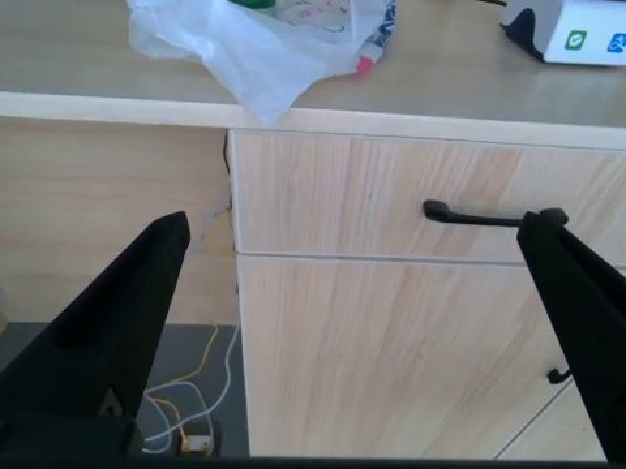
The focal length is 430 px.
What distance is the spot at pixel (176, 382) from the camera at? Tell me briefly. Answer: Around 44.7 inches.
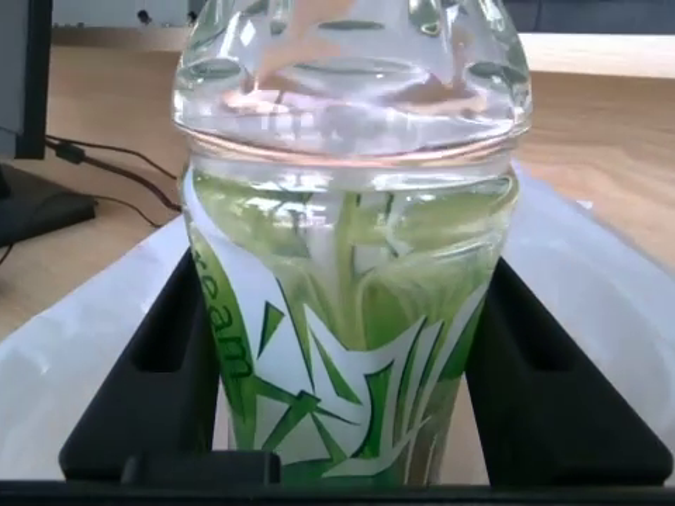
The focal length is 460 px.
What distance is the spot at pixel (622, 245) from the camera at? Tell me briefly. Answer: Around 12.9 inches.
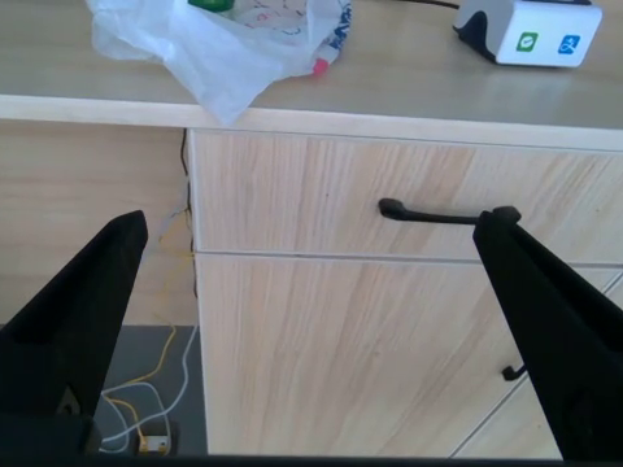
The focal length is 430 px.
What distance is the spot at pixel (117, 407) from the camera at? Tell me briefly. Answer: Around 41.3 inches.
